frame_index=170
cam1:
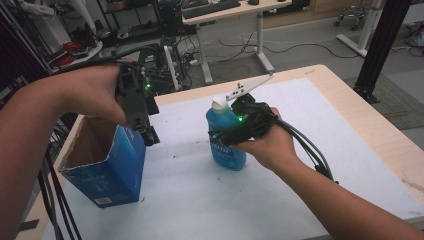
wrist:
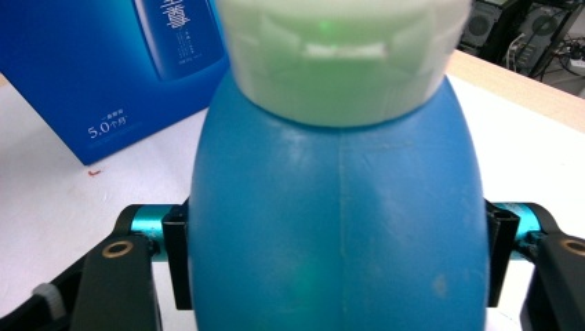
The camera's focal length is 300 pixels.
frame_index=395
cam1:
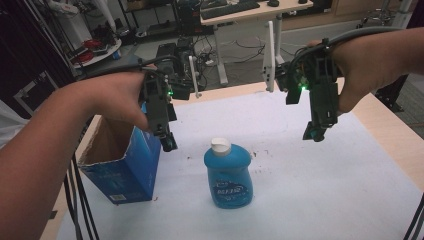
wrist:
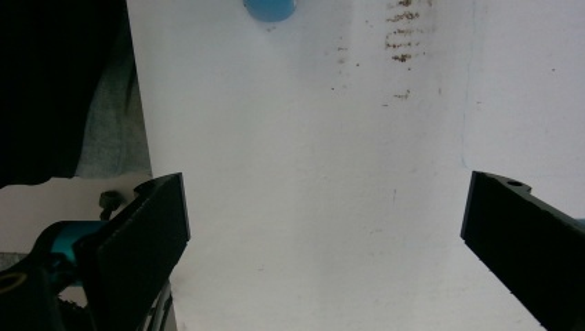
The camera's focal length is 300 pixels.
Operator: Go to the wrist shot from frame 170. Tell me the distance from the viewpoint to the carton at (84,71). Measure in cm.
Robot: It's about 22.4cm away.
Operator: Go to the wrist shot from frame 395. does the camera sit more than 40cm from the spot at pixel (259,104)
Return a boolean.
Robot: false
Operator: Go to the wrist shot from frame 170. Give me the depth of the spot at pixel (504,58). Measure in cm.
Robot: Approximately 85.6cm.
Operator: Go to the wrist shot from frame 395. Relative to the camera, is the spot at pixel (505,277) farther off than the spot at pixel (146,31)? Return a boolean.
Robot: false
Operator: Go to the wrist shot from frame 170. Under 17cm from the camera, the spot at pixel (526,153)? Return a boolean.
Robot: false
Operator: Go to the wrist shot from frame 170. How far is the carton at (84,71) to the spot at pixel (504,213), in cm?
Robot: That's roughly 27.1cm.
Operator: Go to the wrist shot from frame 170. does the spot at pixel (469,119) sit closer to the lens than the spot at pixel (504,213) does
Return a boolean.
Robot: false
